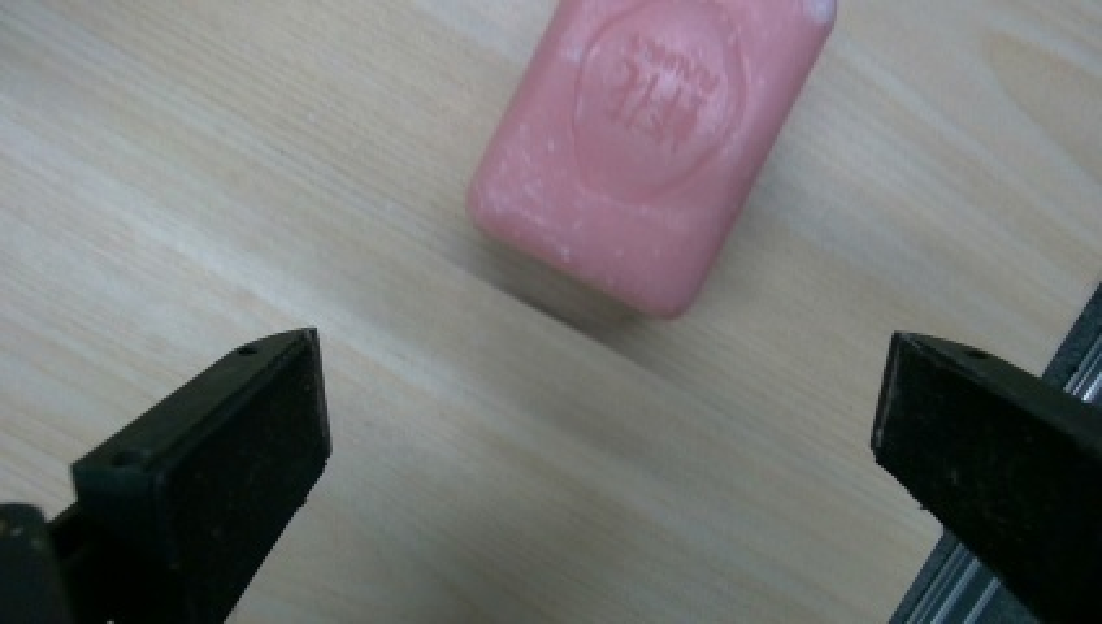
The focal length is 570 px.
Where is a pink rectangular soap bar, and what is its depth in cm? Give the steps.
Location: (651, 144)
Endpoints: (533, 53), (760, 168)
Apparent size = √((760 - 533)² + (168 - 53)²) = 254 px
Actual size ≈ 5.2 cm
Depth = focal length · actual size / apparent size = 570 · 5.2 / 254 = 11.7 cm
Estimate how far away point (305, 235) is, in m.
0.142
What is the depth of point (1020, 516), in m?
0.065
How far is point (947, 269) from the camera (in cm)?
14.4
